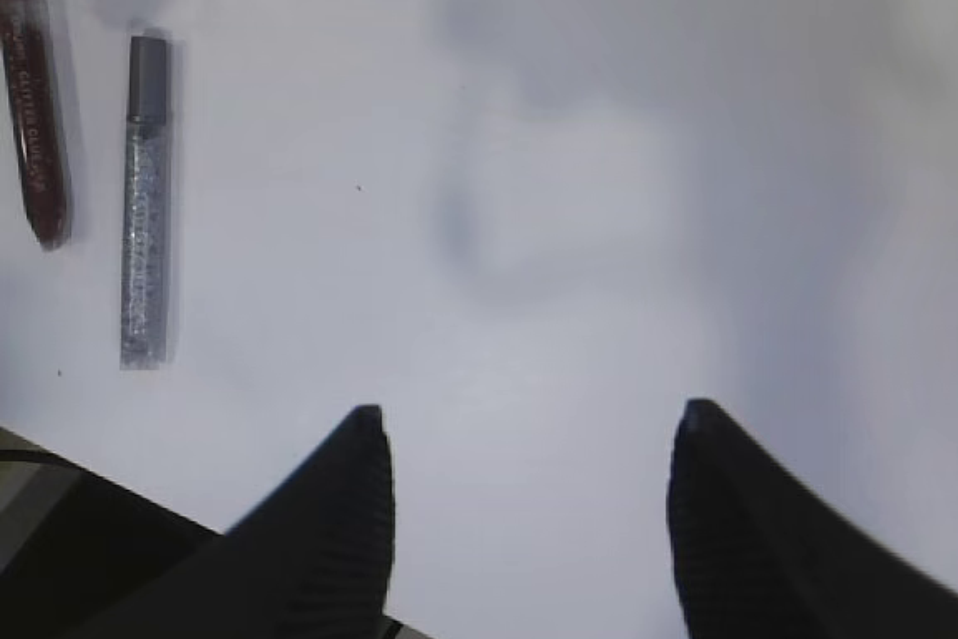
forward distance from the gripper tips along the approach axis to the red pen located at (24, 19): 8.8 inches
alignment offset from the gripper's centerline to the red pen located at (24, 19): 7.3 inches left and 1.0 inches up
